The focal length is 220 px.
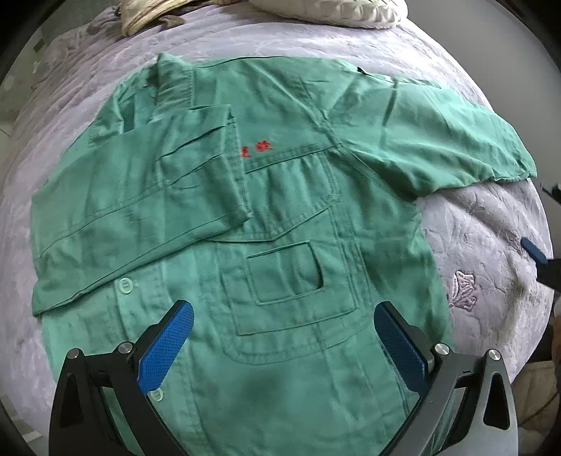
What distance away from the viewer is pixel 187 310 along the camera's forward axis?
0.10 metres

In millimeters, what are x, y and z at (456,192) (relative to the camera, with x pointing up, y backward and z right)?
(54, -190, 206)

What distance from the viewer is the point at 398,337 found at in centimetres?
7.5

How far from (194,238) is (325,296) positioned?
12.2 centimetres

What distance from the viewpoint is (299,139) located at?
19.0 centimetres

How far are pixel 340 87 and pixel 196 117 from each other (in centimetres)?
16.2

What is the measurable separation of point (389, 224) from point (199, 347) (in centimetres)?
19.5

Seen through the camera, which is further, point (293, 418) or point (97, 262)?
point (97, 262)

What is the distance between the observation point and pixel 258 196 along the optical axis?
184 mm

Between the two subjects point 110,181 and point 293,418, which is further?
point 110,181

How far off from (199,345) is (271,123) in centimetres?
21.7

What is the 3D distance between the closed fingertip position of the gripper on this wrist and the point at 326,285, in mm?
53

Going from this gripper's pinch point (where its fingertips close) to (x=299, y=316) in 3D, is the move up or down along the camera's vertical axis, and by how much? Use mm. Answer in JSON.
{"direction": "down", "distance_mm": 28}

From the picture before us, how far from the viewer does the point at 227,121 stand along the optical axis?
19.3 cm

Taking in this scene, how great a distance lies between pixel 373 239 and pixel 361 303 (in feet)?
0.18

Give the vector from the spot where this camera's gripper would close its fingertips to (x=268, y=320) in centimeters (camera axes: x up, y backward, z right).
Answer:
(-3.1, -3.4, -1.1)

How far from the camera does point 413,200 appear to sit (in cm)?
17.6

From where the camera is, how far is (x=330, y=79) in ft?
0.64

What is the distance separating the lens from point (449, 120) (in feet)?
0.60

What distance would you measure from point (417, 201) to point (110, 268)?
1.068ft

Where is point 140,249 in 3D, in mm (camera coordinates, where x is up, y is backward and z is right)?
(-11, -177, -137)

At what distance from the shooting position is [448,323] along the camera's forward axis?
0.14 meters

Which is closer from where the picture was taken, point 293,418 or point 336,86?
point 293,418

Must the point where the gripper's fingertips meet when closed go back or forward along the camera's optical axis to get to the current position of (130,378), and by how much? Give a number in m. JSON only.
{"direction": "back", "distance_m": 0.084}

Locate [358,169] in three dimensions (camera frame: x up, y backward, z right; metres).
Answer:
(0.062, -0.182, 0.069)
